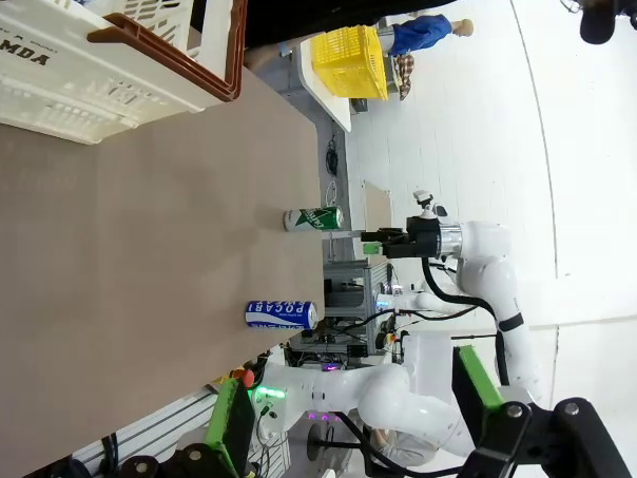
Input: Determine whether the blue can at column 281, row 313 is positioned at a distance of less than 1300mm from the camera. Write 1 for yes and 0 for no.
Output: 1
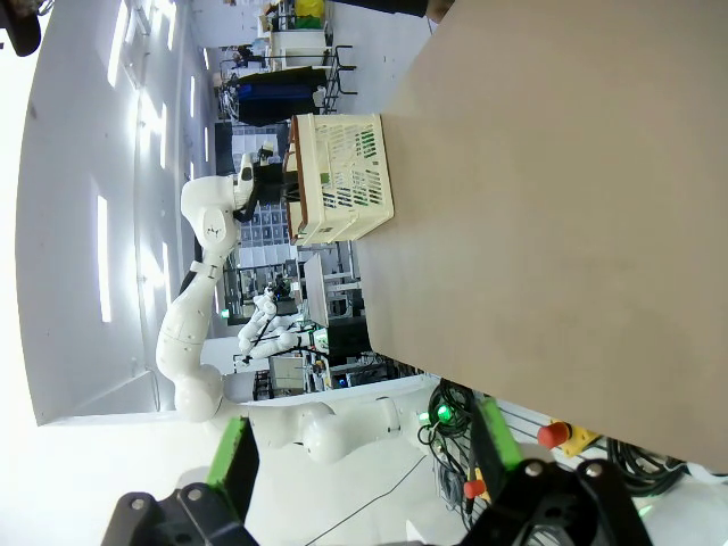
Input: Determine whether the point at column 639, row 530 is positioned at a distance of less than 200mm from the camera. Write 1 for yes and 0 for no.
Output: 1
